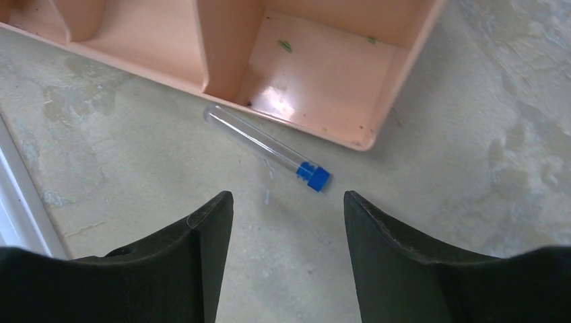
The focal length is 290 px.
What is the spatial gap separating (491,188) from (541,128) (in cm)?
4.0

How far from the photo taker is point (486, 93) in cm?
15.6

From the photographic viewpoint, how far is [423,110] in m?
0.16

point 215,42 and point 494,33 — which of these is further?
point 494,33

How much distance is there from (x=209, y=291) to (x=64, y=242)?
17.0 centimetres

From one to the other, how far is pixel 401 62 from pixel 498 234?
0.373ft

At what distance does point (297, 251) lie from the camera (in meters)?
0.18

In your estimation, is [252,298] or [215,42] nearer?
[215,42]

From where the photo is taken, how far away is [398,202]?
0.554ft

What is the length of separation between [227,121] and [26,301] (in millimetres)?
152

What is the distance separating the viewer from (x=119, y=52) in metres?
0.16

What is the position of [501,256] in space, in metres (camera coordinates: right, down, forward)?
(0.118, 0.051, 0.162)

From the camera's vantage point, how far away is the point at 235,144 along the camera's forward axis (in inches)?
7.18

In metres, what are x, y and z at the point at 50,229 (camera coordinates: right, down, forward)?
(-0.174, 0.046, 0.208)

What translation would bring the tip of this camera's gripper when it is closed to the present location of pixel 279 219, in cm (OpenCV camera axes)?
(-0.6, 1.8, 3.2)

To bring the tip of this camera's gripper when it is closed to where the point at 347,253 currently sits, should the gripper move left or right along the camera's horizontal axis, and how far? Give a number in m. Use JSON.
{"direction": "right", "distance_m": 0.035}

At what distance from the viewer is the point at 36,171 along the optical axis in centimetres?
20.9

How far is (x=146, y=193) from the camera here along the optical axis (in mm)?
196

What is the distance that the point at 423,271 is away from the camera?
0.197ft

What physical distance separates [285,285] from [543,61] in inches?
7.51

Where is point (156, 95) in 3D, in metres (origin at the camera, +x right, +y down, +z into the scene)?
(-0.087, -0.046, 0.188)

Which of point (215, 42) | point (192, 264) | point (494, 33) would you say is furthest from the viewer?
point (494, 33)

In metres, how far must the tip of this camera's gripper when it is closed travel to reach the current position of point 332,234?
0.05

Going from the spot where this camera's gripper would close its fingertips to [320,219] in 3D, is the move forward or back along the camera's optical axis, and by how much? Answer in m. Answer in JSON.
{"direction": "forward", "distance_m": 0.028}

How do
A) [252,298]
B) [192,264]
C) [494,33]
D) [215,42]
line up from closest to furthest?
[192,264] → [215,42] → [494,33] → [252,298]

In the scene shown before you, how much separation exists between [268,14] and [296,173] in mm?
94
